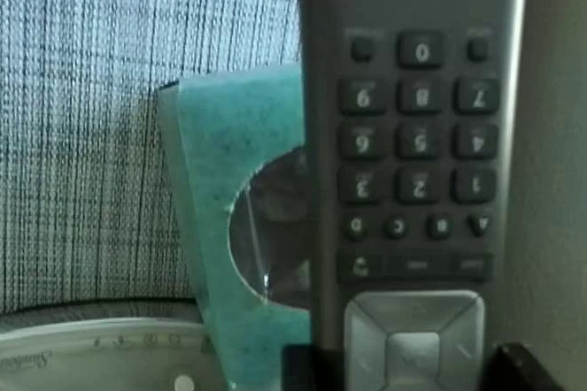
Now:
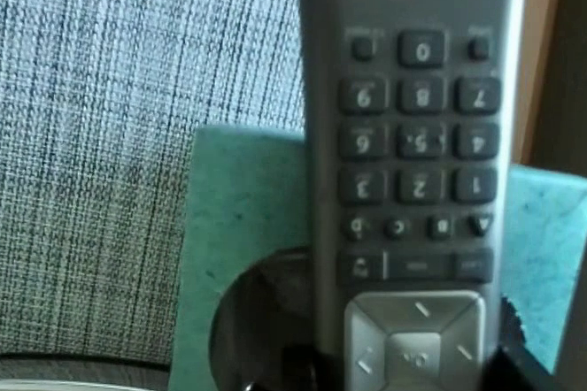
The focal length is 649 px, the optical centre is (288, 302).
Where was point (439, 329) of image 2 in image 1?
moved
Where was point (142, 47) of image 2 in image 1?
[119, 23]
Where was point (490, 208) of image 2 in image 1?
moved
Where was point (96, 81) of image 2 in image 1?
[81, 58]
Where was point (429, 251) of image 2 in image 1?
moved
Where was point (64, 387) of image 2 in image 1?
[90, 326]
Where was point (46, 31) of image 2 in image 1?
[31, 16]
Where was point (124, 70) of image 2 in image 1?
[105, 45]
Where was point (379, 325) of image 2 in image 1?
moved
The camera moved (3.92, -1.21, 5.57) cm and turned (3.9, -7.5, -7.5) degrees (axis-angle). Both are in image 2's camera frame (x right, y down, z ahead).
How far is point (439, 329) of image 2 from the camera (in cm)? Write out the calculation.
Same point in image 1: it moved, so can't triangulate
Depth ~ 14.8 cm
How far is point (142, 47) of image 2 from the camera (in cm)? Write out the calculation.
Same point in image 1: (119, 23)
Lens distortion: small
Corrected for the turn = (119, 23) rotated by (-3.9, 7.5, 7.5) degrees = (243, 66)
Shift in x = 243 - 142 = 101 px
Pixels from centre = 243 - 288 = -45 px
Depth = (focal length * move right - pixels from centre * move ahead) / shift = (649 * 3.92 - (-45) * 5.57) / 101 = (2544.08 - (-250.65)) / 101 = 2794.73 / 101 = 27.7 cm
